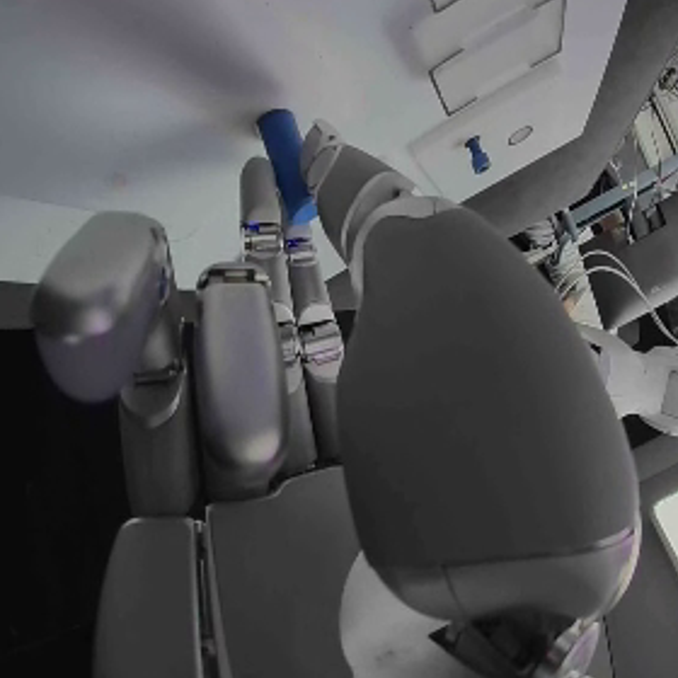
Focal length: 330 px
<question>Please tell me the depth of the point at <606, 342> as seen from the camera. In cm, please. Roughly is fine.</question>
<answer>31 centimeters.</answer>
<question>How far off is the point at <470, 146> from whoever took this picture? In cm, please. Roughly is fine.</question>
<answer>20 centimeters.</answer>
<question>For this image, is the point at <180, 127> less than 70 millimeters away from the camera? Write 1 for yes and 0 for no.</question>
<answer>0</answer>
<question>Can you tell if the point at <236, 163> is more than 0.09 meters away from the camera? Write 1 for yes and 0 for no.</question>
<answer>1</answer>
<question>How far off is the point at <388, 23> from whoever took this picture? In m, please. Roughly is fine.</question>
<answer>0.10 meters.</answer>
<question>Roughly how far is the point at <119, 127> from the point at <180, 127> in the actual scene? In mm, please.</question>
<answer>27 millimeters.</answer>
